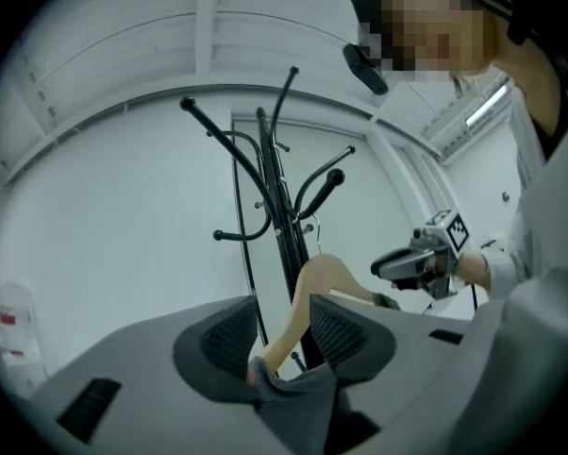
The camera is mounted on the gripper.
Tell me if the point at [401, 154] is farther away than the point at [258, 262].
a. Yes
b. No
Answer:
a.
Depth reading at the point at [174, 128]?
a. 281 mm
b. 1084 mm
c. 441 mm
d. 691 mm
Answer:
d.
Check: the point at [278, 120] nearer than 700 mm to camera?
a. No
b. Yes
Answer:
a.
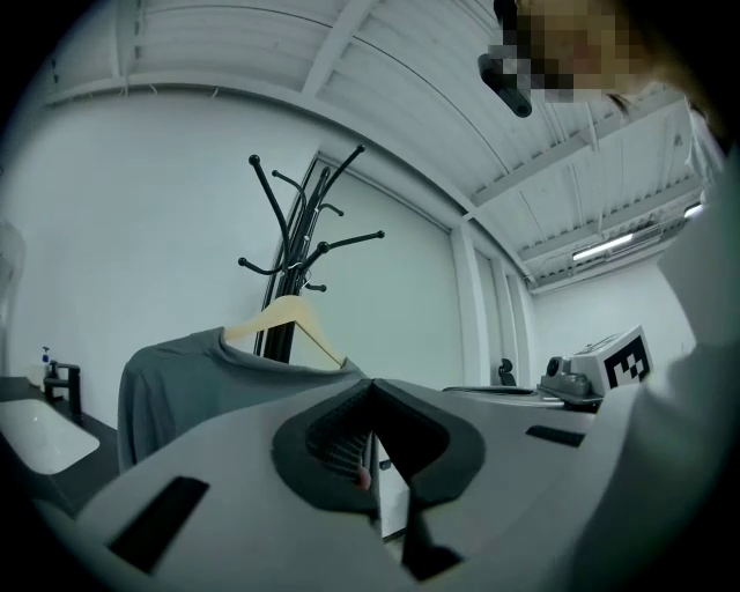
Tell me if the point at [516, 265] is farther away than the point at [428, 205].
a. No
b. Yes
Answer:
b.
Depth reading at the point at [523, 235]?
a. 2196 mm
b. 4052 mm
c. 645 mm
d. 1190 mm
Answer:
a.
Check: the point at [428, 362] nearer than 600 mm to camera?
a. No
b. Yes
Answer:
a.
